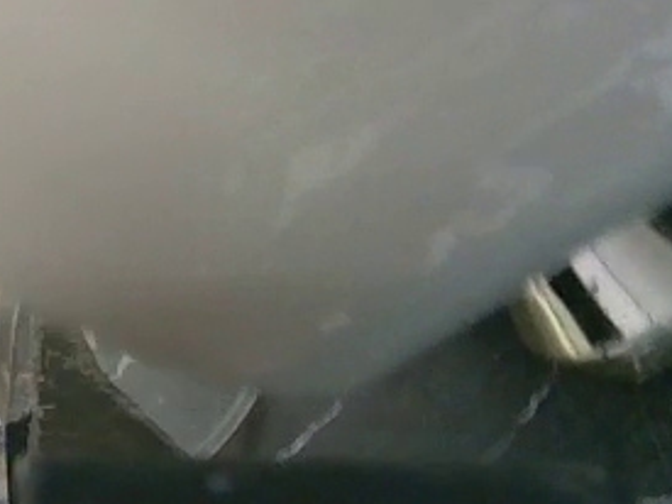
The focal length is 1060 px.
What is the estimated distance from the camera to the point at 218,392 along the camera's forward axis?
0.605 feet

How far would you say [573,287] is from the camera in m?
0.147

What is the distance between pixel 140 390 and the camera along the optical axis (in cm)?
19.3

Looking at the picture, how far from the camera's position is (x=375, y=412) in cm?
17.3

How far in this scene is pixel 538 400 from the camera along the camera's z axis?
163 mm

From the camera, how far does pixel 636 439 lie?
155 millimetres

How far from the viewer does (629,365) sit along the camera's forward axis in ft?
0.483

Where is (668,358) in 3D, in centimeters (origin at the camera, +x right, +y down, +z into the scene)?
(4.0, 1.3, 14.7)

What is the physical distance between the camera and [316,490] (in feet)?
0.115

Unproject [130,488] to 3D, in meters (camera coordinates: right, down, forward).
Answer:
(-0.007, 0.008, 0.034)

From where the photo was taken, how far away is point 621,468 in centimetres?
15.1
